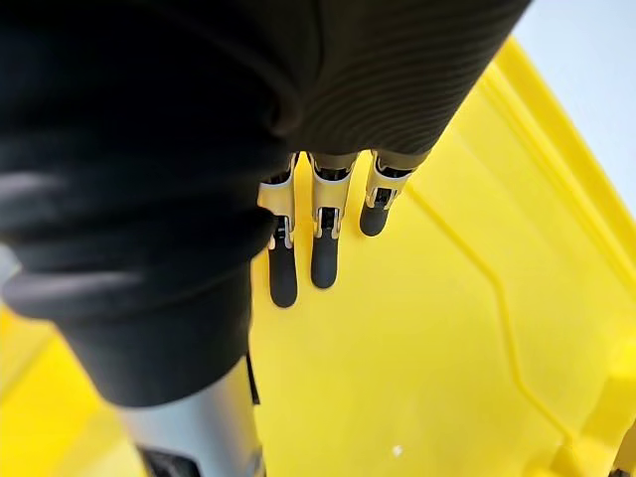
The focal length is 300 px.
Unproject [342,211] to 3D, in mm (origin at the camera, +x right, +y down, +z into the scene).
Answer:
(15, -19, 140)

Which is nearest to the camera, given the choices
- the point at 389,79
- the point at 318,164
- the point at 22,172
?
the point at 22,172

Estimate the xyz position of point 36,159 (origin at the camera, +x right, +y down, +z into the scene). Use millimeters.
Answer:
(-35, -12, 38)

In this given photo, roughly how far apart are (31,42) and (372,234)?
0.468 feet

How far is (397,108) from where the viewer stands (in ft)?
0.23

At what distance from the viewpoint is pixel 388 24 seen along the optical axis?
0.05m

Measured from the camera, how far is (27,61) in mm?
33

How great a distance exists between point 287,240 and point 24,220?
0.337 ft

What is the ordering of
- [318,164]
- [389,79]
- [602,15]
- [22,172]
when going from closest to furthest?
[22,172] → [389,79] → [318,164] → [602,15]

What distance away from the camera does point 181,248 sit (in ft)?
0.16

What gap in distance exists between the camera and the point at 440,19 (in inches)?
1.94

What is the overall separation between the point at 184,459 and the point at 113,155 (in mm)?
60

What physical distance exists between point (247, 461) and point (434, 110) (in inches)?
3.84

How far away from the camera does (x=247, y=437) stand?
73 mm

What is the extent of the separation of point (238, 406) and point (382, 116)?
76 mm

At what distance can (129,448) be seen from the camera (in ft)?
0.40

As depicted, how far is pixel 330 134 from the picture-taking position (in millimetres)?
79

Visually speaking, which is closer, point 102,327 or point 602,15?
point 102,327

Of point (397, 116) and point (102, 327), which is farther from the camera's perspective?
point (397, 116)

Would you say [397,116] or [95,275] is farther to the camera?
[397,116]

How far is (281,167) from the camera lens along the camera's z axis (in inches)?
2.42

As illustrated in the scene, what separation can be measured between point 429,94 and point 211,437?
0.09 meters

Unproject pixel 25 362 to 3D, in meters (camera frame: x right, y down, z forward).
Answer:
(-0.113, 0.044, 0.117)
